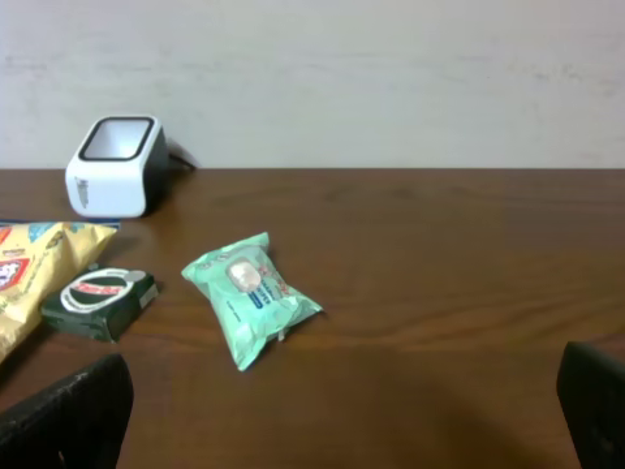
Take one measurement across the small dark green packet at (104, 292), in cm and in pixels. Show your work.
Actual span ≈ 6.2 cm
Opposite edges: (70, 331), (125, 270)
Span in pixels = √((125 - 70)² + (331 - 270)²) = 82 px
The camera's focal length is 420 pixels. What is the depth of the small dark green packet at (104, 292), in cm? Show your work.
Depth = focal length · actual span / span in pixels = 420 · 6.2 / 82 = 31.8 cm
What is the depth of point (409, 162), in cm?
60.9
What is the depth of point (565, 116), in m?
0.579
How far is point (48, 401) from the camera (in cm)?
7.3
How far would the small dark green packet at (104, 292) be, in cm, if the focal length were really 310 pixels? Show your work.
Depth = focal length · actual span / span in pixels = 310 · 6.2 / 82 = 23.4 cm
